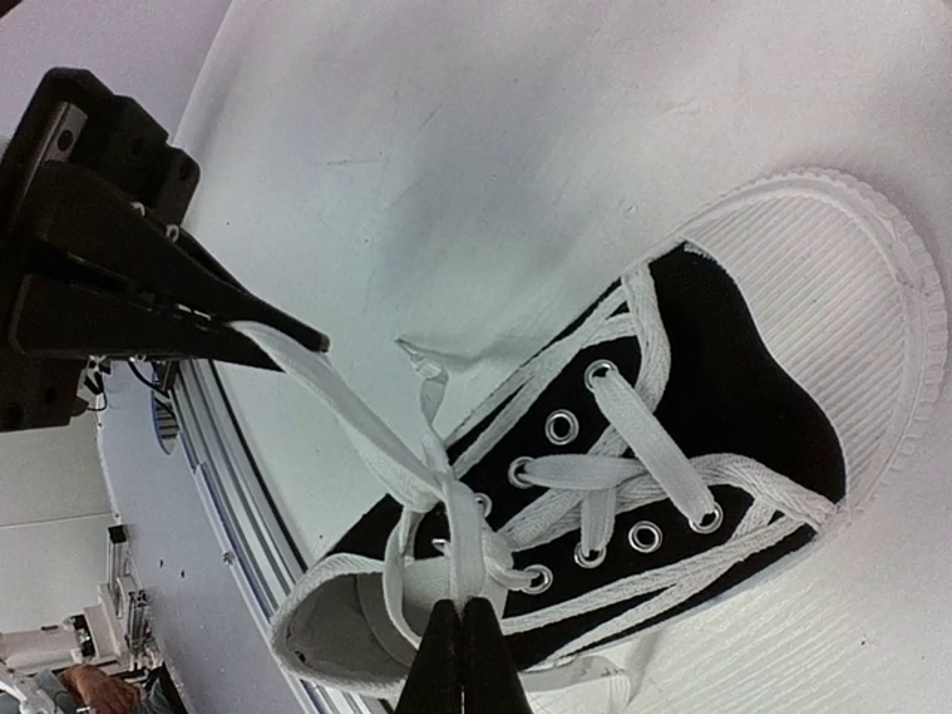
Robot, how far are your fingertips from the shoe at (x=705, y=424)? (in inches) around 2.6 inches
